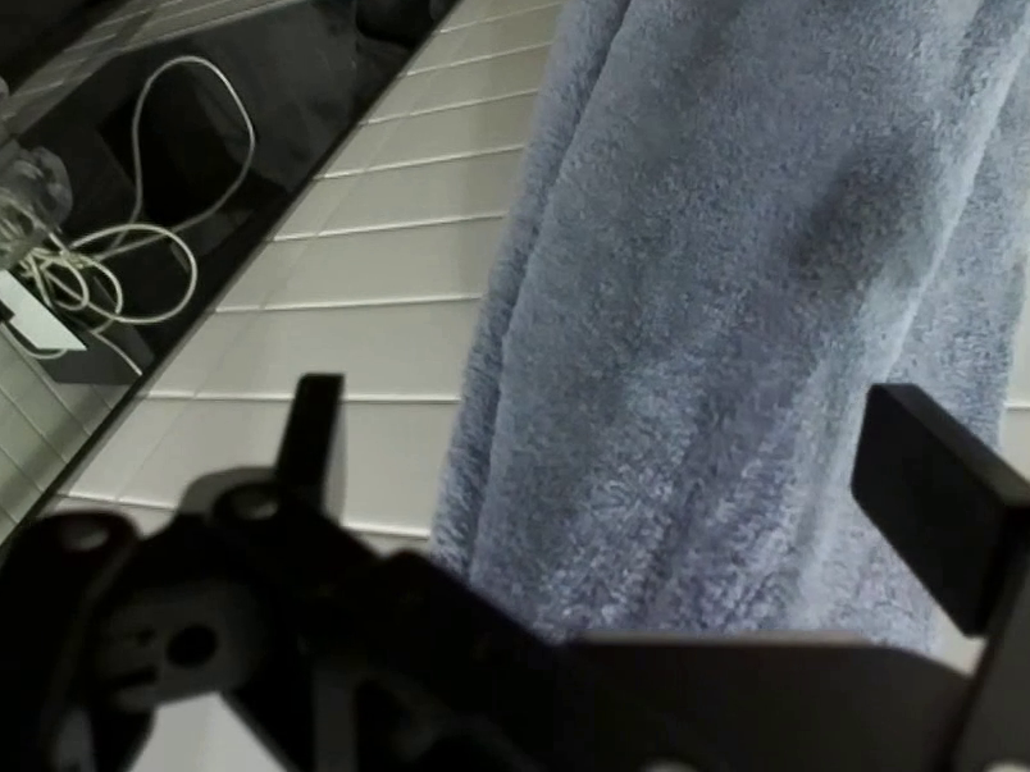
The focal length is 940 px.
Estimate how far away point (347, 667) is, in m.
0.09
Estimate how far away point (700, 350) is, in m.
0.23
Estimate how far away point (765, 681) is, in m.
0.09
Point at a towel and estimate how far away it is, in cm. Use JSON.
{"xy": [738, 273], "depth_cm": 23.8}
